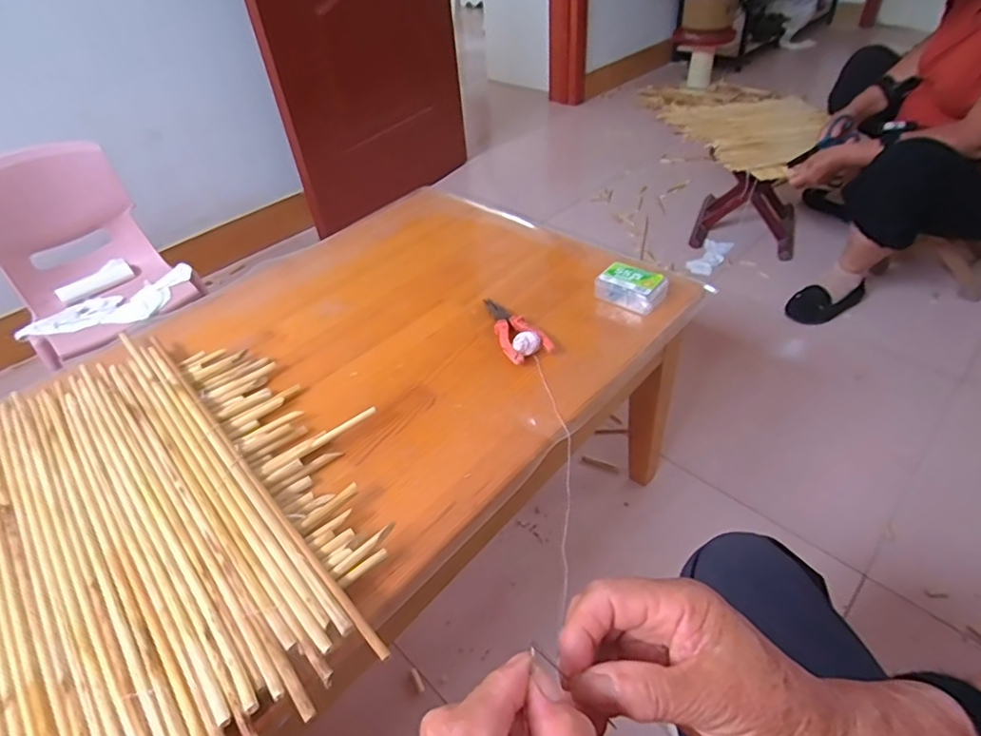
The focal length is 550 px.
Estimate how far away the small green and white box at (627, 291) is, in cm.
77.6
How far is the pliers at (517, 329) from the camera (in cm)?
74.3
